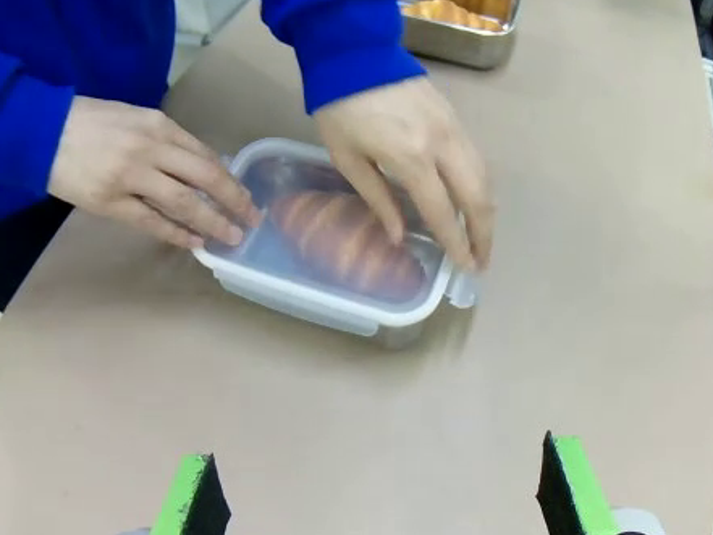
Point [637, 412] is at a depth of 40 centimetres.
In camera coordinates, the croissant located at [335, 241] has a depth of 44 centimetres.
In this image, the depth of point [417, 377] is roughly 42 centimetres.
Point [249, 304] sits 45 centimetres from the camera.
In camera coordinates, point [112, 75] has a depth of 53 centimetres.
The distance of point [414, 7] from the croissant located at [335, 241] is about 35 centimetres.
Point [136, 527] lies at roughly 35 centimetres from the camera.
The distance from the camera to point [217, 337] is 44 centimetres.
